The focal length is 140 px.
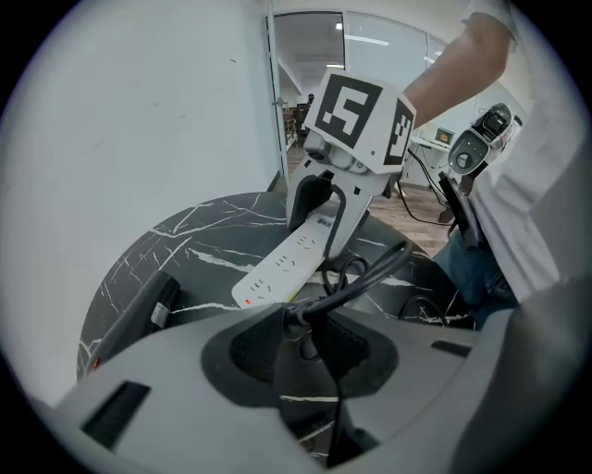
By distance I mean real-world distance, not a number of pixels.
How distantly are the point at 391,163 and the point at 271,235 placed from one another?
19.7 cm

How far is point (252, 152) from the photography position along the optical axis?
113.5cm

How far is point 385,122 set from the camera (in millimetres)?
68

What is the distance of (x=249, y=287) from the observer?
5.70 inches

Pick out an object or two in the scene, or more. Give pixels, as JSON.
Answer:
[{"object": "plug", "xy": [296, 316]}, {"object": "black cord", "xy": [370, 277]}]

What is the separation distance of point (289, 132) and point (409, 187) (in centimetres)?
289.2

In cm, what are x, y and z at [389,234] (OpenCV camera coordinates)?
(16.8, -0.3, 22.2)

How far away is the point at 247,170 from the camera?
1.078 meters

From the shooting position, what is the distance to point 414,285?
0.156m

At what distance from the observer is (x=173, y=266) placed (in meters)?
0.198

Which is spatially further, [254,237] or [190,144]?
[190,144]

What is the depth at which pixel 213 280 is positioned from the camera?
180 mm

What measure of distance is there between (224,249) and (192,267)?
2.41 inches

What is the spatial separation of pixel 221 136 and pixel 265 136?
0.851 meters

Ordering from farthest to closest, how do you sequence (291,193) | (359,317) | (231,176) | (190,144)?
(231,176) > (190,144) > (291,193) > (359,317)

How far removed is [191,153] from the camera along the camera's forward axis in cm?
49.3

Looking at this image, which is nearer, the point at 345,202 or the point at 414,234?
the point at 345,202

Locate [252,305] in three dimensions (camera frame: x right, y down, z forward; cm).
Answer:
(-4.4, 7.1, 13.0)
